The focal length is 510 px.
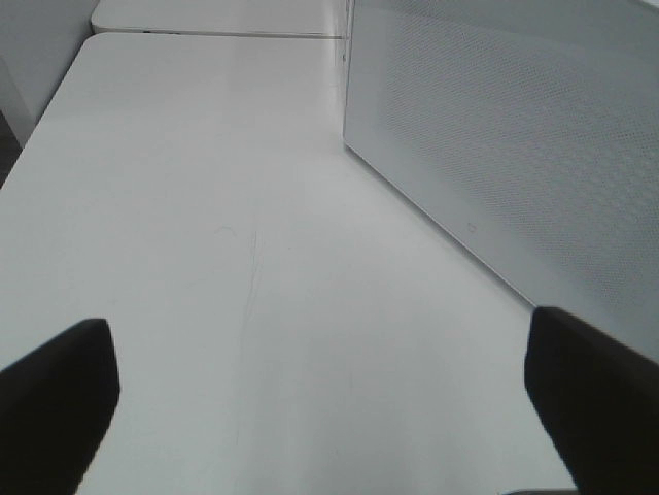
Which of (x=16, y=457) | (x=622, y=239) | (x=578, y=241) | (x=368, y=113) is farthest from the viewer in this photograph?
(x=368, y=113)

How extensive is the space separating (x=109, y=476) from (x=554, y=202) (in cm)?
34.7

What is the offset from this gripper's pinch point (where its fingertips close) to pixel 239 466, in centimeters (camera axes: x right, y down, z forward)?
(-5.8, 12.8, 21.8)

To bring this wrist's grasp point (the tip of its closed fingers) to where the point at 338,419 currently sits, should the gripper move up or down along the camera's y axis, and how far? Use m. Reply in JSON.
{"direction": "down", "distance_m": 0.105}

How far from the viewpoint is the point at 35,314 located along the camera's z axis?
41.1 cm

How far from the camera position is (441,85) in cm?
39.2

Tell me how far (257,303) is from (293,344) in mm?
49

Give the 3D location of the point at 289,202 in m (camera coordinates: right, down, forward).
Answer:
(-0.037, -0.022, 0.499)

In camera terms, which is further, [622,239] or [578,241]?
[578,241]

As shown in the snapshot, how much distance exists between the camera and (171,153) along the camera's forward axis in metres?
0.544

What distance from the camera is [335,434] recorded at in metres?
0.354

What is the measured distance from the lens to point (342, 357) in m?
0.392

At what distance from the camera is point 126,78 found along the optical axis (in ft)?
2.069

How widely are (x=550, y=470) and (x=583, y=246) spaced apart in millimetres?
151

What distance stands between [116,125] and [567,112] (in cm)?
46.3

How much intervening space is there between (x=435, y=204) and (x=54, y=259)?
342 mm

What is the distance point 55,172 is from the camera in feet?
1.706

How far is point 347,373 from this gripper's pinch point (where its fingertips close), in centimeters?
27.5

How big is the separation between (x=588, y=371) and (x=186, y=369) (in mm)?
334

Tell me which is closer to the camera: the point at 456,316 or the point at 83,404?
the point at 83,404

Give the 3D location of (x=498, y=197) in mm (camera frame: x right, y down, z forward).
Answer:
(133, -21, 394)

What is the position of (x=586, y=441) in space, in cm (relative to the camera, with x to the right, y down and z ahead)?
(5.0, 4.2, 10.0)

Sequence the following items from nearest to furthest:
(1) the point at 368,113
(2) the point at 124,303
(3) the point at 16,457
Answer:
(3) the point at 16,457 → (2) the point at 124,303 → (1) the point at 368,113

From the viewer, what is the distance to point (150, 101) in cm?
60.2

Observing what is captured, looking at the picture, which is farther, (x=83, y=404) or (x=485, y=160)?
(x=485, y=160)

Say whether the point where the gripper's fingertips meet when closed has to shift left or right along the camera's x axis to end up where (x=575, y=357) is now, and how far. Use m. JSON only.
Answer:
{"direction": "right", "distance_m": 0.049}

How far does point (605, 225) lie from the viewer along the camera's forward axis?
12.83 inches
